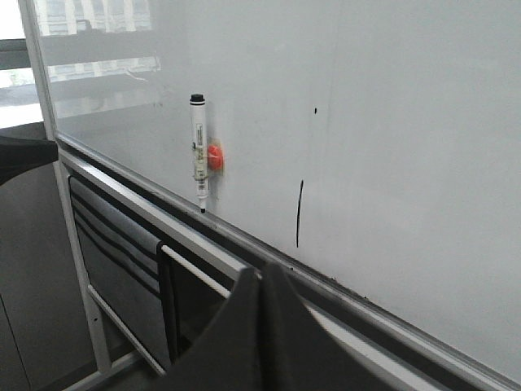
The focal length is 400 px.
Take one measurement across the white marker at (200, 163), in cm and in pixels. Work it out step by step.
Physical size ≈ 13.4 cm
Edge pixels: (197, 94), (203, 212)
Size in the image = √((203 - 197)² + (212 - 94)²) = 118 px
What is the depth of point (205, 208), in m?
0.495
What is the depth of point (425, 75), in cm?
24.9
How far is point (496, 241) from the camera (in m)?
0.245
